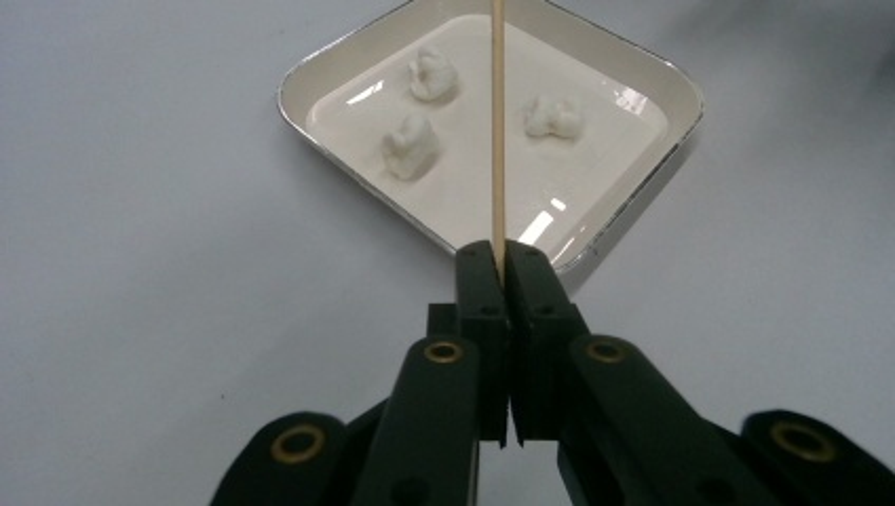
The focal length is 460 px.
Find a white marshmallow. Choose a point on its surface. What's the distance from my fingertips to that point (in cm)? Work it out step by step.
Where the fingertips would meet: at (486, 283), depth: about 11.4 cm
White marshmallow: at (412, 142), depth: about 18.2 cm
Ahead = object depth - fingertip depth = 18.2 - 11.4 = 6.8 cm
Right of the fingertips: about -2.4 cm
Down from the fingertips: about -5.2 cm
Total distance = sqrt(ahead^2 + right^2 + down^2) = sqrt(6.8^2 + (-2.4)^2 + (-5.2)^2) = 8.9 cm
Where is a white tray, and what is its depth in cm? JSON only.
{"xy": [577, 180], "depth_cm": 19.8}
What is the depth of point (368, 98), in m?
0.219
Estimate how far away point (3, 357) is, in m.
0.149
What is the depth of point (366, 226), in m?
0.183
